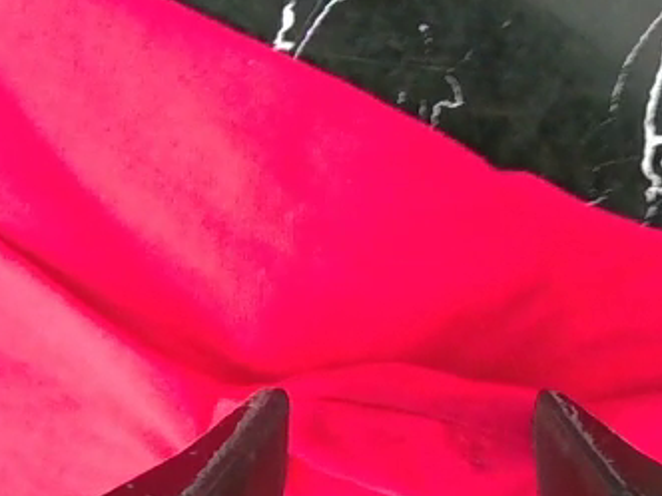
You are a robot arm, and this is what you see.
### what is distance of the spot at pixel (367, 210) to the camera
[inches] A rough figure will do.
7in.

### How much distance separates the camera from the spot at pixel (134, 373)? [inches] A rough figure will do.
7in.

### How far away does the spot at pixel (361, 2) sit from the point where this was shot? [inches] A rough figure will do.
7in.

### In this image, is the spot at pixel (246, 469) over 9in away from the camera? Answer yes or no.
No.

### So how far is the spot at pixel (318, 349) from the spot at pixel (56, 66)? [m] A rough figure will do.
0.08m.

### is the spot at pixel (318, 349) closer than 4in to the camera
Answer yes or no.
No.

